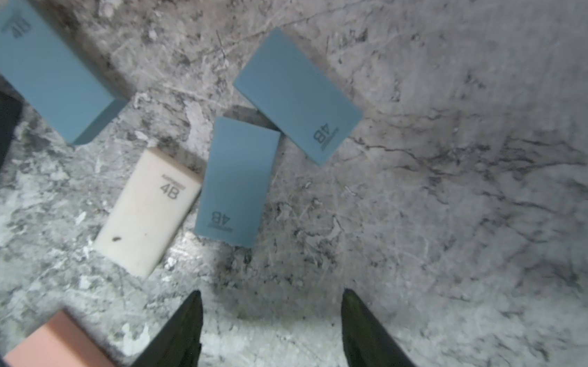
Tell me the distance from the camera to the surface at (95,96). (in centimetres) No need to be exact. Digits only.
8
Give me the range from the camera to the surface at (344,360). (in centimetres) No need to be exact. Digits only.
12
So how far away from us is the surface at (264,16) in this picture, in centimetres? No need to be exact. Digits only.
9
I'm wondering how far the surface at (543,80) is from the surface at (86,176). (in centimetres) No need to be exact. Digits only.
20
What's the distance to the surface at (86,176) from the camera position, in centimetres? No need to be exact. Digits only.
9
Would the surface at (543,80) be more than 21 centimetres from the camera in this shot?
No
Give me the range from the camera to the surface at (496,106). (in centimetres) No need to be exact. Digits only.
11
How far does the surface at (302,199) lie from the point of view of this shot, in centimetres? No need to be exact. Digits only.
10
